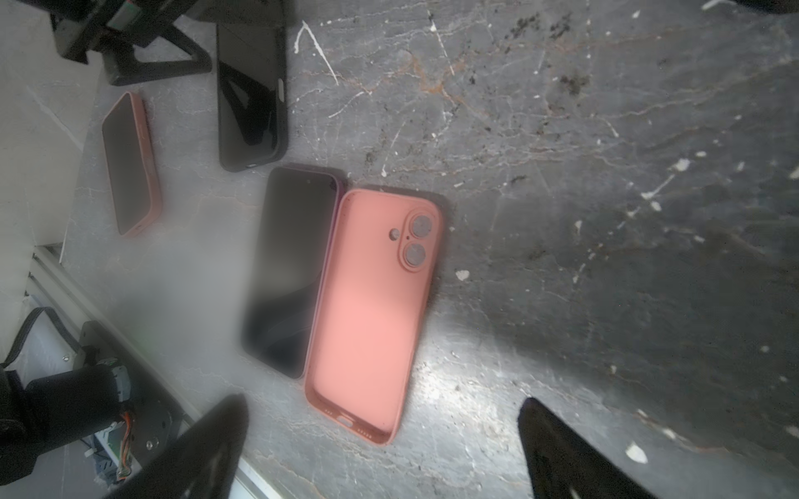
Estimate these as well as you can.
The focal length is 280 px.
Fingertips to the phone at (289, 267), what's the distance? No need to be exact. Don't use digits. fifteen centimetres
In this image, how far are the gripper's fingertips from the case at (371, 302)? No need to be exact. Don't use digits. ten centimetres
